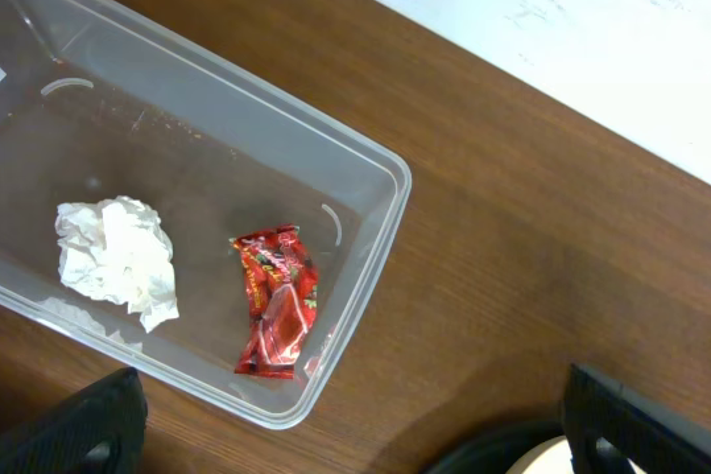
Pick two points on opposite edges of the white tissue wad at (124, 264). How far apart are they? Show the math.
Real span ≈ 8.1 cm
Endpoints: (59, 271), (169, 260)
Apparent span = √((169 − 59)² + (271 − 260)²) = 111 px
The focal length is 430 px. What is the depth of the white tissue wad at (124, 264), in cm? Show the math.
Distance = focal length × real span / apparent span = 430 × 8.1 / 111 = 31.4 cm
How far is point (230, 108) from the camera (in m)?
0.320
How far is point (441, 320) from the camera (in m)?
0.370
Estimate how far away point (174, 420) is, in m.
0.309
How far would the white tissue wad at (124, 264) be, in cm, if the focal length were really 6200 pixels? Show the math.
Distance = focal length × real span / apparent span = 6200 × 8.1 / 111 = 452.4 cm
